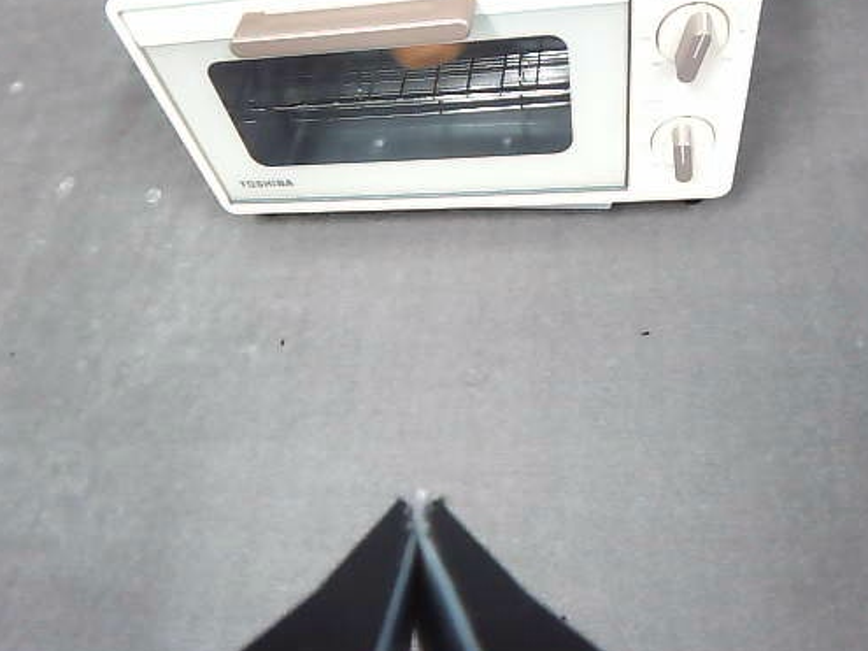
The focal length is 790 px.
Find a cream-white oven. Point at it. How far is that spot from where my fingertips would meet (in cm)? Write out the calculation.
Where the fingertips would meet: at (423, 516), depth ≈ 13.4 cm
Cream-white oven: at (560, 76), depth ≈ 46.1 cm
Ahead = object depth − fingertip depth = 46.1 − 13.4 = 32.7 cm
Right of the fingertips ≈ 7.9 cm
Down from the fingertips ≈ -19.3 cm
Total distance = √(ahead² + right² + down²) = √(32.7² + 7.9² + (-19.3)²) = 38.8 cm
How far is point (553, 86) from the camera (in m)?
0.468
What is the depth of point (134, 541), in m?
0.499
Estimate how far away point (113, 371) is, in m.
0.575
